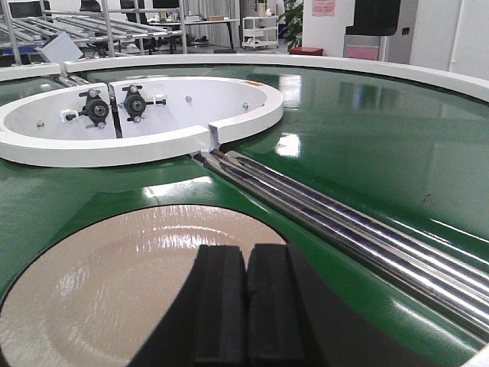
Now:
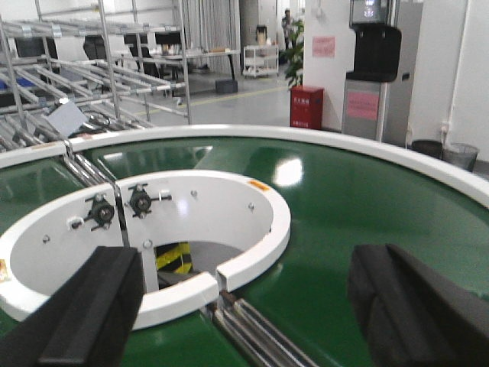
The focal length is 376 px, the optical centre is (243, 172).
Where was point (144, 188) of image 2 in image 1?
[138, 90]
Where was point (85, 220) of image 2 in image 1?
[80, 114]
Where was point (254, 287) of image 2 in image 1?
[245, 146]
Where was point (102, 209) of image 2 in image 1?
[96, 105]
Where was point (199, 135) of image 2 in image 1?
[195, 63]
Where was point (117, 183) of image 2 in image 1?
[111, 83]
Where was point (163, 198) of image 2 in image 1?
[157, 102]
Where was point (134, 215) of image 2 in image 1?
[128, 118]
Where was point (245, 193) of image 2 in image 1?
[239, 92]
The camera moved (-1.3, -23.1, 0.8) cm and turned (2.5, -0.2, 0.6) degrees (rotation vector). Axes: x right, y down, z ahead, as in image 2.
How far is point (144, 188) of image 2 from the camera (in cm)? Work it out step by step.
Match in image 1: (138, 90)
Lens distortion: small
Without the rotation = (138, 90) rotated by (-2.5, 0.2, -0.6) degrees = (140, 108)
Parallax in y = 108 − 188 = -80 px
Pixels from centre = 108 − 172 = -64 px
Depth = (focal length × move down − pixels from centre × move ahead) ÷ parallax = (376 × (-23.1) − (-64) × 0.8) ÷ (-80) = (-8685.6 − (-51.2)) ÷ (-80) = -8634.4 ÷ (-80) = 107.9 cm
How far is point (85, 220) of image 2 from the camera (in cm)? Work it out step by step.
Match in image 1: (80, 114)
Lens distortion: small
Without the rotation = (80, 114) rotated by (-2.5, 0.2, -0.6) degrees = (82, 132)
Parallax in y = 132 − 220 = -88 px
Pixels from centre = 132 − 172 = -40 px
Depth = (focal length × move down − pixels from centre × move ahead) ÷ parallax = (376 × (-23.1) − (-40) × 0.8) ÷ (-88) = (-8685.6 − (-32)) ÷ (-88) = -8653.6 ÷ (-88) = 98.3 cm
